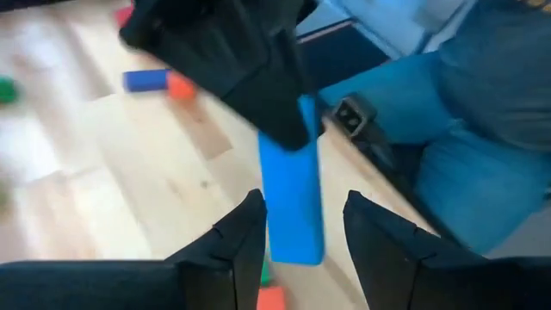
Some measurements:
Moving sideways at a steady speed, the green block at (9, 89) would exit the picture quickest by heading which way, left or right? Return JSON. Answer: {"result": "left"}
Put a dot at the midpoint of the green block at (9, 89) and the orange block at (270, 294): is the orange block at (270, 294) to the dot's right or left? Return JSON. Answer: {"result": "right"}
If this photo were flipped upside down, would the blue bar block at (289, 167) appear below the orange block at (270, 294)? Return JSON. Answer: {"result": "yes"}
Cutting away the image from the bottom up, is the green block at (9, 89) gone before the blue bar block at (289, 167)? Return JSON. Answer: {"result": "no"}
